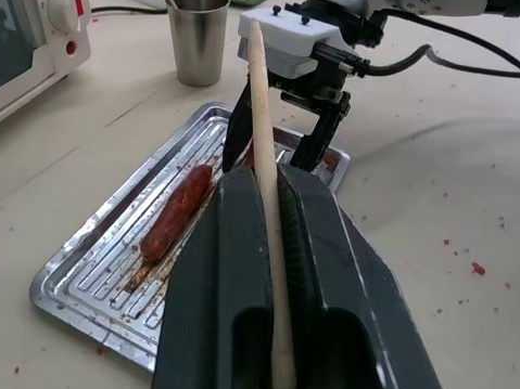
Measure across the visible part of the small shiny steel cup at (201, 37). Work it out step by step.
True span: about 5.1 cm
Opposite edges: (172, 37), (224, 37)
Apparent span = 224 - 172 = 52 px
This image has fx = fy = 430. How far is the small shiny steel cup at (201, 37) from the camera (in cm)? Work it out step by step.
Distance from the camera = focal length * true span / apparent span = 430 * 5.1 / 52 = 42.2 cm
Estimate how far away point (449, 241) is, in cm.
29.6
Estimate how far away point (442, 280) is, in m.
0.270
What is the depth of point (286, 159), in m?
0.347
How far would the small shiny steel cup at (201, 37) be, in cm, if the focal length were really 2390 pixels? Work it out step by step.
Distance from the camera = focal length * true span / apparent span = 2390 * 5.1 / 52 = 234.4 cm
